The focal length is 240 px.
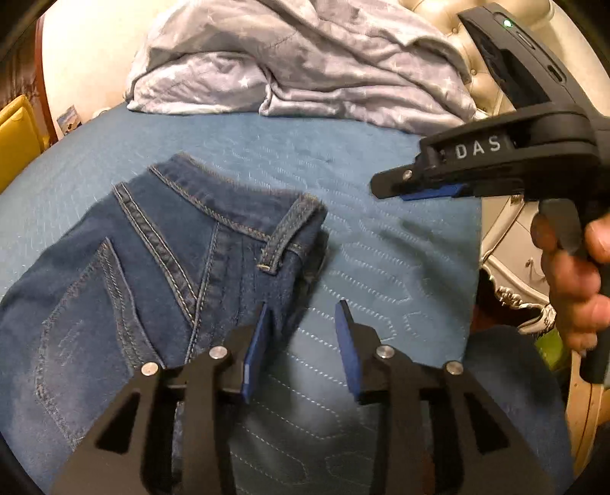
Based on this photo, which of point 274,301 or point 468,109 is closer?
point 274,301

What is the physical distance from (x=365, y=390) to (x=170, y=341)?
0.10m

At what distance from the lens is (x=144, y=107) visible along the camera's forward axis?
51.0cm

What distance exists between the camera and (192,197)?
0.17 metres

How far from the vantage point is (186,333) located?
11.3 centimetres

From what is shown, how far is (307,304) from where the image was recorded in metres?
0.17

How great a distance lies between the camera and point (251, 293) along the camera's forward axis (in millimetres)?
138

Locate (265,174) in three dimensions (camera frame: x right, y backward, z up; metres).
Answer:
(-0.045, -0.267, 0.090)

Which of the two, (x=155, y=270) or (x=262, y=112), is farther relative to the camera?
(x=262, y=112)

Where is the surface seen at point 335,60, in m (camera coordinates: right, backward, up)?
(0.061, -0.329, 0.355)

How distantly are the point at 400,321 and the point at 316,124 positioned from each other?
36.1cm

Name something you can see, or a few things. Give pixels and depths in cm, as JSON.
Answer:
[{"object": "blue quilted bed cover", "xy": [381, 267], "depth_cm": 18.8}, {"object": "crumpled grey star-print blanket", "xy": [297, 65], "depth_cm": 32.7}]

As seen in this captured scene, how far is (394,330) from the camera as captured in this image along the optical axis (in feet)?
0.51

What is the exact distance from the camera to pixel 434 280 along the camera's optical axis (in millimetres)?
182

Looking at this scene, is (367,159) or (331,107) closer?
(367,159)

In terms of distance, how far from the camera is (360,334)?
91 mm

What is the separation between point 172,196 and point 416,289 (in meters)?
0.22

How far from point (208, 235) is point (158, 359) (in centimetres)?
9.2
